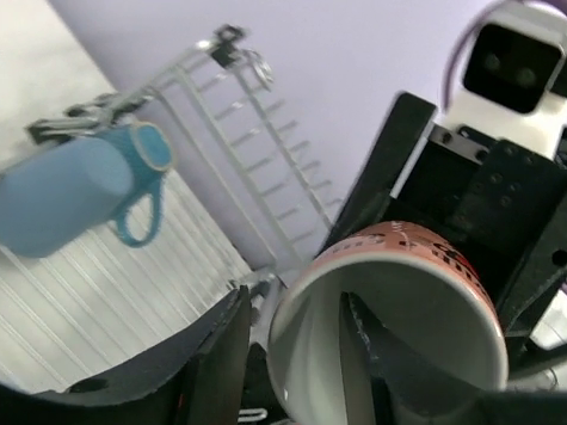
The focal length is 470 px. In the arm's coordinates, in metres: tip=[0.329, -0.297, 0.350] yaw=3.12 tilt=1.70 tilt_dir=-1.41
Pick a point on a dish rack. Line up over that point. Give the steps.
Dish rack: pixel (34, 324)
Where the gripper would land: (293, 299)
Error right in the picture: about 0.039 m, after correcting for the viewing angle (in raw pixels, the point is left of the landing spot)
Error up in the picture: about 0.183 m, after correcting for the viewing angle (in raw pixels, the point is below the landing spot)
Picture right, in the arm's axes = (cos(yaw), sin(yaw)) = (cos(3.12), sin(3.12)) = (-1.000, 0.022)
Picture up, in the arm's axes = (-sin(yaw), cos(yaw)) = (-0.022, -1.000)
Move = error right * picture right + error up * picture up = 0.039 * (-1.000, 0.022) + 0.183 * (-0.022, -1.000) = (-0.043, -0.182) m
Target = tip + move = (0.329, -0.297) + (-0.043, -0.182) = (0.286, -0.479) m
Length of the move = sqrt((-0.043)^2 + (-0.182)^2) = 0.187 m
Lined up before moving (within 0.02 m)? 0.187 >= 0.02, so no
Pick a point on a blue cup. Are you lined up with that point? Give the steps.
Blue cup: pixel (63, 192)
Where the gripper would land: (293, 299)
Error right in the picture: about -0.035 m
Error up in the picture: about 0.196 m
Picture right, in the arm's axes = (cos(yaw), sin(yaw)) = (cos(3.12), sin(3.12)) = (-1.000, 0.022)
Picture up, in the arm's axes = (-sin(yaw), cos(yaw)) = (-0.022, -1.000)
Move = error right * picture right + error up * picture up = -0.035 * (-1.000, 0.022) + 0.196 * (-0.022, -1.000) = (0.031, -0.197) m
Target = tip + move = (0.329, -0.297) + (0.031, -0.197) = (0.360, -0.494) m
Length of the move = sqrt(0.031^2 + (-0.197)^2) = 0.199 m
Lined up (within 0.02 m)? 0.199 >= 0.02, so no
